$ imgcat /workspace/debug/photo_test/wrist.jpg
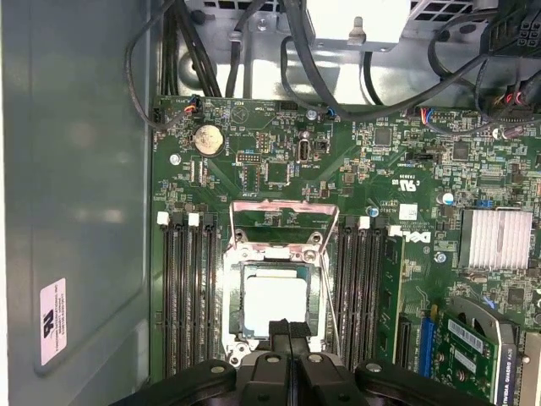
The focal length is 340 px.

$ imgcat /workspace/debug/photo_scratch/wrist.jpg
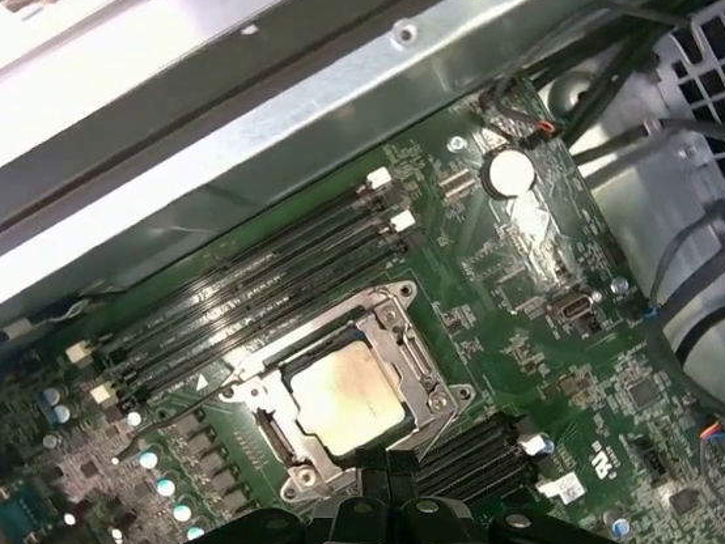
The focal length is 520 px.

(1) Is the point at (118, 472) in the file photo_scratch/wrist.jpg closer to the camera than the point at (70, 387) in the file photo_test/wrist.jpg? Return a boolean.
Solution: False
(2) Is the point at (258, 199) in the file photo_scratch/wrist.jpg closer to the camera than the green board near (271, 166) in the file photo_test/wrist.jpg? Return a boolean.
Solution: True
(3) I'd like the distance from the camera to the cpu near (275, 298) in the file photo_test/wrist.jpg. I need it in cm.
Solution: Approx. 23.8 cm.
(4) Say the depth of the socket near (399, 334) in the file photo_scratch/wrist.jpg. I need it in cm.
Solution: Approx. 23.7 cm.
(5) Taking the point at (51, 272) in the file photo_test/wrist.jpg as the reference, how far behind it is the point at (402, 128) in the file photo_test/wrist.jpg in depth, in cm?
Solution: Approx. 10.9 cm.
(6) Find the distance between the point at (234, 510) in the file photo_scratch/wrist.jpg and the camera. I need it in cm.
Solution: Approx. 24.2 cm.
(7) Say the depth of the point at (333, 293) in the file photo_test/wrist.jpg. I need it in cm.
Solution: Approx. 24.7 cm.
